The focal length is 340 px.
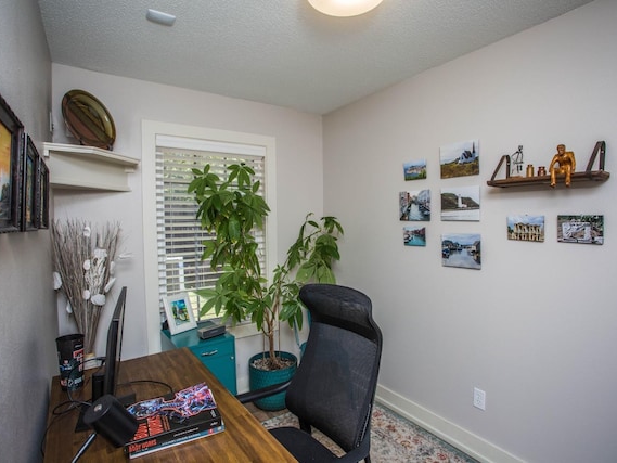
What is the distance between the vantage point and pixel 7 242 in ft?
3.23

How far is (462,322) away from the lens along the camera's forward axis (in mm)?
2294

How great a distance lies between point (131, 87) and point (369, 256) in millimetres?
2324

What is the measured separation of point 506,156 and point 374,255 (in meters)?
1.31

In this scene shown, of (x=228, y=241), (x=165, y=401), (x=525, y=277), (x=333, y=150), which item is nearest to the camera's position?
(x=165, y=401)

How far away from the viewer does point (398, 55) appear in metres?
2.23

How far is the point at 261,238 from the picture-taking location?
3266 mm

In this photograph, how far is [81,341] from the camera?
1643mm

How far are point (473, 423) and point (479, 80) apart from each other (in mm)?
2230

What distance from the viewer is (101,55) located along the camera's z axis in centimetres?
222

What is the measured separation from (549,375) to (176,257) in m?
2.69

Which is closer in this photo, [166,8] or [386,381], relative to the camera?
[166,8]

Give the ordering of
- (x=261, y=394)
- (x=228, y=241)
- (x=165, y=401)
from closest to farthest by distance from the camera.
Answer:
(x=165, y=401) < (x=261, y=394) < (x=228, y=241)

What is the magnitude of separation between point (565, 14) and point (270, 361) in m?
3.11

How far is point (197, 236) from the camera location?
2.94m

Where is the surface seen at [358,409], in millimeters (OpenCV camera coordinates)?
(207, 736, 1405)

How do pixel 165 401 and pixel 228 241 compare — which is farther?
pixel 228 241

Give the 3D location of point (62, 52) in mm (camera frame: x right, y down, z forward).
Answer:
(-1551, -1128, 2172)

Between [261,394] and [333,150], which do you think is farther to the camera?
[333,150]

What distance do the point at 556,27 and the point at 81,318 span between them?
3216 mm

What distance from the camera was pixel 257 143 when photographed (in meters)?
3.17

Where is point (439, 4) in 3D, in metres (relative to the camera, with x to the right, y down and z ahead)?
(0.66, -1.13, 1.69)

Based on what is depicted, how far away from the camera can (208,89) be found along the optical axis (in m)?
2.82
